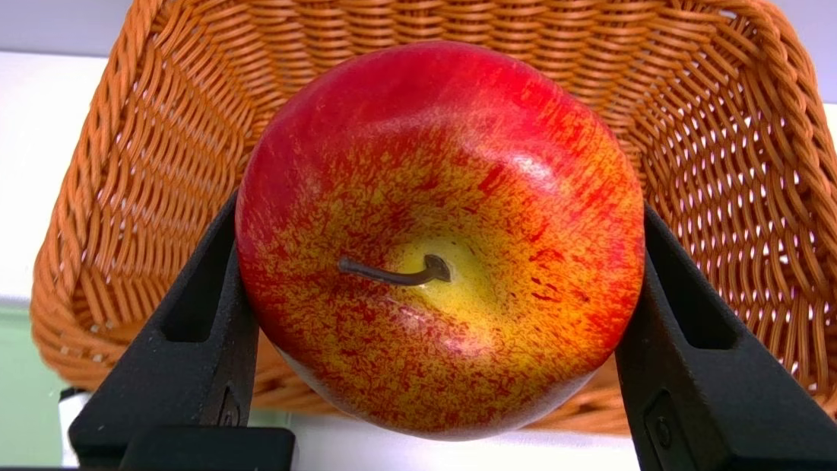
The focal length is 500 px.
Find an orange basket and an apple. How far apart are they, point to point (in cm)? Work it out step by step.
Orange basket: at (679, 55), depth ~ 23.2 cm
Apple: at (439, 216), depth ~ 7.4 cm
Gap across the image ~ 15.2 cm
Depth gap = 23.2 - 7.4 = 15.8 cm
Distance = sqrt(gap across the image**2 + depth gap**2) = sqrt(15.2**2 + 15.8**2) = 21.9 cm
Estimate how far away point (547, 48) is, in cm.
24.2
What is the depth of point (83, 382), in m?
0.17
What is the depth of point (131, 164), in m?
0.21
